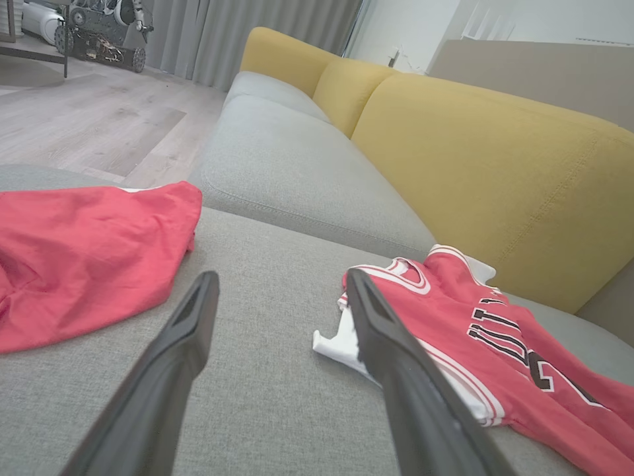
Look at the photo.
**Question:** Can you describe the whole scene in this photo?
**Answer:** Two dark gripper fingers reach over a grey sofa with yellow back cushions. Red clothing lies on the seat on both sides of the gripper, and the piece on the right has white trim and dark lettering. A light wood-look floor, grey curtains and some wheeled equipment are visible in the background.

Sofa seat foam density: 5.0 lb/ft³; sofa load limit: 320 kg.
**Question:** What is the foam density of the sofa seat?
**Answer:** The sofa seat's foam density is 5.0 lb/ft³.

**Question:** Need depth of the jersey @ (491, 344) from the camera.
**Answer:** 32.0cm

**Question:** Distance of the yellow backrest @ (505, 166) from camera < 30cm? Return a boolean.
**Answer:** false

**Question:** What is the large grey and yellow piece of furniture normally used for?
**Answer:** Sitting or lounging on

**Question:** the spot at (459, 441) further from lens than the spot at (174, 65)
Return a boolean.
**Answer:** false

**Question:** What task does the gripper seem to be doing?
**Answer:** Picking up clothes from a sofa

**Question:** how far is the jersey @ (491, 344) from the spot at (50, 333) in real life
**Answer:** 36.0cm

